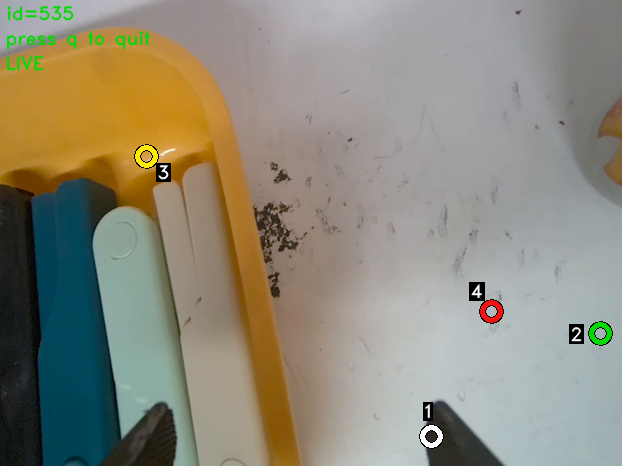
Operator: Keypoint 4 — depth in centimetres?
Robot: Keypoint 4 sits 17.1 cm from the camera.
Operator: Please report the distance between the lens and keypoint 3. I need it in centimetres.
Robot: The camera's distance to keypoint 3 comes out to 18.7 cm.
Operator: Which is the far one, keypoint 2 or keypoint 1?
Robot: Of keypoint 2 and keypoint 1, the one farther from the camera is keypoint 2.
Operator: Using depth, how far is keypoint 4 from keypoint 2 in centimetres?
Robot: The Euclidean distance from keypoint 4 to keypoint 2 measures 4.8 cm.
